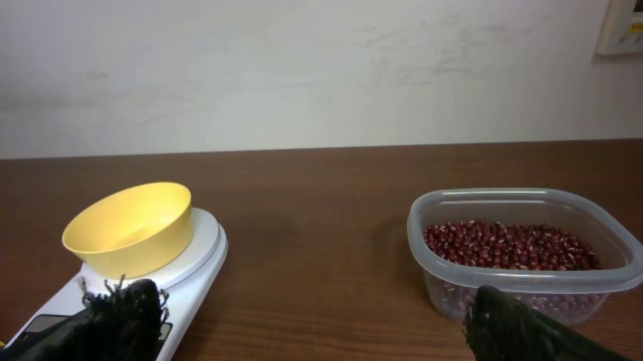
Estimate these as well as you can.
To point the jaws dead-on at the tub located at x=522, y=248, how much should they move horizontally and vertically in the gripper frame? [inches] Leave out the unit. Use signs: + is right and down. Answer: (6.9, 3.9)
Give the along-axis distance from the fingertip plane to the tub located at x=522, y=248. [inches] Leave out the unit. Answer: 6.3
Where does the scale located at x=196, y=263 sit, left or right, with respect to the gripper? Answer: left
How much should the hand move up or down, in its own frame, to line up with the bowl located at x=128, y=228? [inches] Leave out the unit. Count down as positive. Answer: 5.2
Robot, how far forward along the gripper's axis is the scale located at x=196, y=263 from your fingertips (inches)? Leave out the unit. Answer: 7.4
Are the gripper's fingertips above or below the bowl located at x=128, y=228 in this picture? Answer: below
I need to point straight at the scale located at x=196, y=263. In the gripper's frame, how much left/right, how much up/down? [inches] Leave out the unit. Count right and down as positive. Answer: (-4.9, 5.5)
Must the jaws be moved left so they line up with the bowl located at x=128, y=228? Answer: yes
